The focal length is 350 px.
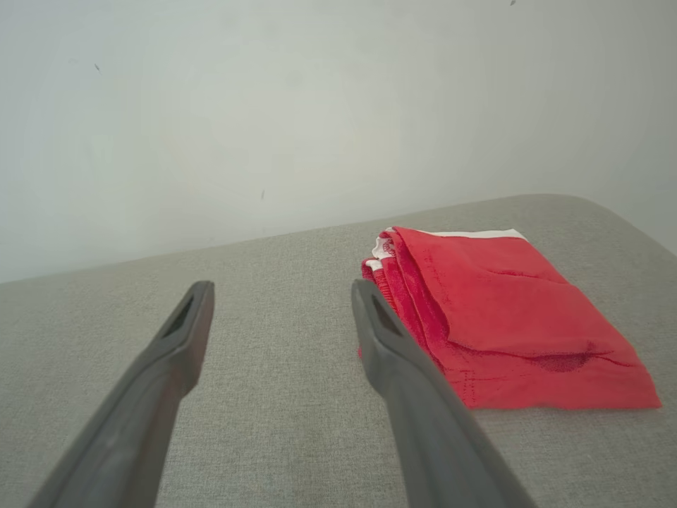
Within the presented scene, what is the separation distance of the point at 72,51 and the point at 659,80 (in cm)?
81.4

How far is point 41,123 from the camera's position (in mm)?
470

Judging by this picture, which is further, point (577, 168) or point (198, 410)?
point (577, 168)

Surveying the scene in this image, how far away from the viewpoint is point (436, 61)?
1.548 feet

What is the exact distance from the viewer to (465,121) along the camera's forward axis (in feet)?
1.709

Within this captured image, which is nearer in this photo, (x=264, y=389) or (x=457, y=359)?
(x=457, y=359)

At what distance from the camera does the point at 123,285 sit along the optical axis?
0.391 m

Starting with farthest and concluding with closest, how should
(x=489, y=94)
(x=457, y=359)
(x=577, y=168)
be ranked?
1. (x=577, y=168)
2. (x=489, y=94)
3. (x=457, y=359)

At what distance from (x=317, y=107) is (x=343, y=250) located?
0.232m

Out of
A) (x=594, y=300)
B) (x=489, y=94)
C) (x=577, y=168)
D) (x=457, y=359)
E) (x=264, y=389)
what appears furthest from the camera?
(x=577, y=168)

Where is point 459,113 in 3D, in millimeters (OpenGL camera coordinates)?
(171, 200, -514)

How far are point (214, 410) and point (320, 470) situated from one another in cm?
8.8

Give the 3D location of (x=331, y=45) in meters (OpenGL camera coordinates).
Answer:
(-0.009, 0.274, -0.450)

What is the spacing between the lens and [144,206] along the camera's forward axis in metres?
0.561

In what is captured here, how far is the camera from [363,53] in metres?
0.459

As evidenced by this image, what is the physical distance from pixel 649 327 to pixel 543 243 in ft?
0.392

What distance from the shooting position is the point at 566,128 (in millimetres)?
539

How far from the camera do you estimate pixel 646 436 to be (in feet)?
0.713

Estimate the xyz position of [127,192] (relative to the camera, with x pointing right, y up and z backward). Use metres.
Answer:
(-0.358, 0.105, -0.543)

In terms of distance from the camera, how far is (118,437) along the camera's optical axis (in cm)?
5.6

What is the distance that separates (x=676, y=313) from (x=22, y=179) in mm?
852

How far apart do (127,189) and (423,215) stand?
47.4 centimetres

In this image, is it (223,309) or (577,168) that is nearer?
(223,309)
